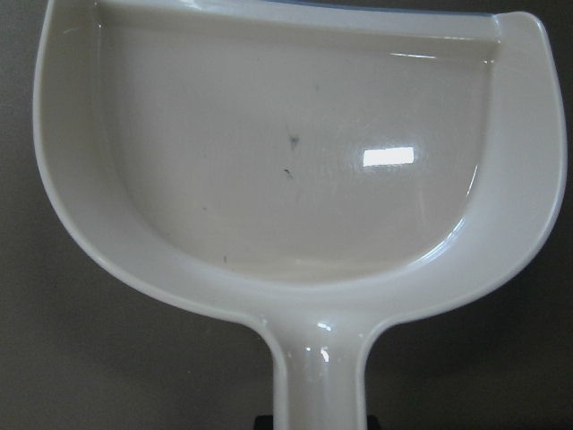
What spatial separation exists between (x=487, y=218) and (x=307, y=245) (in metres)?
0.100

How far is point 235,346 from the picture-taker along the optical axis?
0.244 meters

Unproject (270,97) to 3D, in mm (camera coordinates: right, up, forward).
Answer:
(-9, 67, 233)

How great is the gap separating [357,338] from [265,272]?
6.6 centimetres

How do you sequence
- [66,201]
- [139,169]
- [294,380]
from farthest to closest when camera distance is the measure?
[139,169]
[66,201]
[294,380]

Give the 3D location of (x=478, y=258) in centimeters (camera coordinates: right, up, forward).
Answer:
(9.9, -2.1, 21.6)

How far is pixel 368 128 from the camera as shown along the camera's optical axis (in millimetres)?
236

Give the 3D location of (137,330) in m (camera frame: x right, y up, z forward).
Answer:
(-0.085, -0.064, 0.238)

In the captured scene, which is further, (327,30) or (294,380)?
(327,30)

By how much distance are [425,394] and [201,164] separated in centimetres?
19.3

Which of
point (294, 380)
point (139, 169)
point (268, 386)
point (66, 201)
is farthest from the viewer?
point (268, 386)

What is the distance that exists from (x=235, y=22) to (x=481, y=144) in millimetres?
156

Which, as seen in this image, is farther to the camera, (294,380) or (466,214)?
(466,214)

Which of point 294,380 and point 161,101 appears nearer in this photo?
point 294,380

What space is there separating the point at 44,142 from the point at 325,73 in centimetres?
14.9

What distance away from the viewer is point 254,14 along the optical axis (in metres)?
0.230

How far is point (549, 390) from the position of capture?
0.873ft

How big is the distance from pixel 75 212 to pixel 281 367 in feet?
0.377

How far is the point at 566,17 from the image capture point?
0.911 feet

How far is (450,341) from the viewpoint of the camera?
259 millimetres

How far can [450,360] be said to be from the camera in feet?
0.849

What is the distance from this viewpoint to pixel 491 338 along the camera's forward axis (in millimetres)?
262

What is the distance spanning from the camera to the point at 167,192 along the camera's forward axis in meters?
0.225
